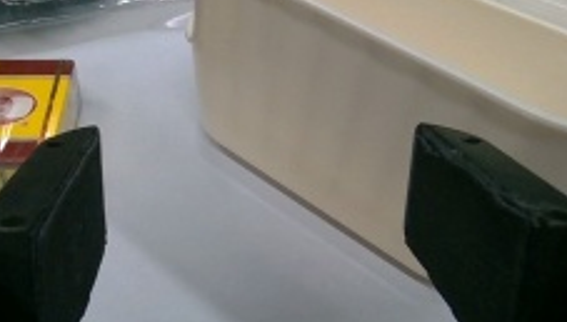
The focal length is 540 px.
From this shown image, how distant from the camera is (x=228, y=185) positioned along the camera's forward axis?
0.21 meters

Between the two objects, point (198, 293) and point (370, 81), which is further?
point (198, 293)

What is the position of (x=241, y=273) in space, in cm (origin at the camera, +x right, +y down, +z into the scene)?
(-1.5, 3.8, 18.8)

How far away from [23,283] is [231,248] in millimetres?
131

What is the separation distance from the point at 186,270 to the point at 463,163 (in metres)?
0.12

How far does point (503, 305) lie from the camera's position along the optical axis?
0.258 feet

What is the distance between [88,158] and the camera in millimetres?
85

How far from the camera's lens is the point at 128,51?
257mm

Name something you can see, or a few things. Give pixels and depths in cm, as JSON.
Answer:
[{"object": "cream divided tray", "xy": [483, 36], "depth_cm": 21.8}]

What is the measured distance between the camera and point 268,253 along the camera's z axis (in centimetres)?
19.5

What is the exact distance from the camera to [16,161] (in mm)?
179

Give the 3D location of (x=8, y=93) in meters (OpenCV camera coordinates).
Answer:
(-0.107, -0.026, 0.198)

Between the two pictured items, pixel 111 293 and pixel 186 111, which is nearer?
pixel 111 293

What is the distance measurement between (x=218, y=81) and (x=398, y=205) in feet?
0.24

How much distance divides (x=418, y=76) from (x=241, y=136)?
8.5cm

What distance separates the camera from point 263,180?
8.52 inches

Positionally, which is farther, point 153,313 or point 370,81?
point 153,313

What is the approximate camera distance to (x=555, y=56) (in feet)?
0.67
